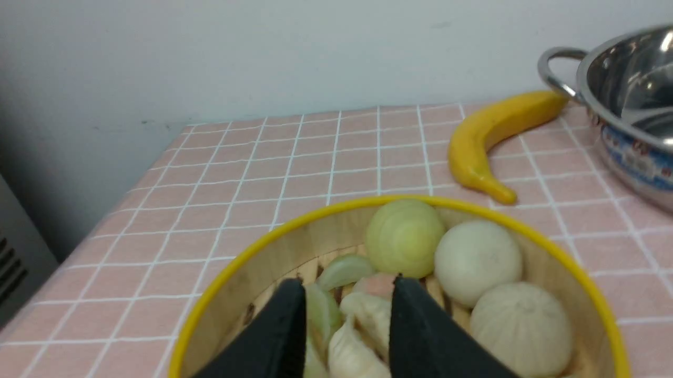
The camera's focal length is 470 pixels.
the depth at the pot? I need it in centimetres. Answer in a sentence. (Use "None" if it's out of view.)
Looking through the camera, the pot is about 46.4 centimeters away.

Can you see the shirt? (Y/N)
N

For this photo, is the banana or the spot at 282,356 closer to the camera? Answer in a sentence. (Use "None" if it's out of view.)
Between the banana and the spot at 282,356, the one closer to the camera is the spot at 282,356.

